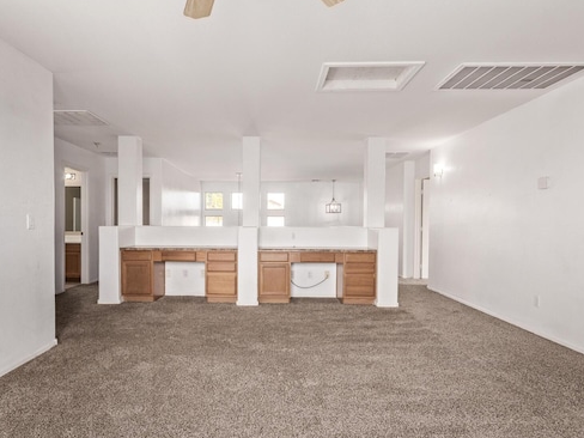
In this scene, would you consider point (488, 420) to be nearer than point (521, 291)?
Yes

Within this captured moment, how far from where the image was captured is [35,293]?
2.71 m

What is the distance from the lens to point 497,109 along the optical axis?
14.4 feet

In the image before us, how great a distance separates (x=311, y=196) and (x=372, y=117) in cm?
638

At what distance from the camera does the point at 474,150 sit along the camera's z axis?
520 cm

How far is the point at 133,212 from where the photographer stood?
206 inches

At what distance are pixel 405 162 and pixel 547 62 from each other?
455 cm

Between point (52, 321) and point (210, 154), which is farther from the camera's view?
point (210, 154)

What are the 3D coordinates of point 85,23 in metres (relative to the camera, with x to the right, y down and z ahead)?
(-1.48, -1.39, 2.28)

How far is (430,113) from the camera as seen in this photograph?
4445 millimetres

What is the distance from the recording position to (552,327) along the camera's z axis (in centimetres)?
374

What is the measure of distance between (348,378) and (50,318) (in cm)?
280

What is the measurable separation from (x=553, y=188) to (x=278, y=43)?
3.28m

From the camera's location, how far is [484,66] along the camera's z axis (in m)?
3.17

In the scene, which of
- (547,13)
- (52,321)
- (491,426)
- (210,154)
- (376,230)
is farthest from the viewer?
(210,154)

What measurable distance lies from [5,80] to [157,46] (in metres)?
1.26

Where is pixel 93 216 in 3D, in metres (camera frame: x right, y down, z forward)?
(-3.97, -0.05, 6.21)

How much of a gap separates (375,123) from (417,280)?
13.1 ft

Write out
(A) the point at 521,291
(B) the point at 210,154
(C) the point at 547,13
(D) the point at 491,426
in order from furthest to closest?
1. (B) the point at 210,154
2. (A) the point at 521,291
3. (C) the point at 547,13
4. (D) the point at 491,426

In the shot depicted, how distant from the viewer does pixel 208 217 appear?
35.3ft

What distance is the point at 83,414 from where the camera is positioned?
1.86 meters

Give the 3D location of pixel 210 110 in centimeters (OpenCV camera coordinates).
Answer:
(-106, -137, 415)
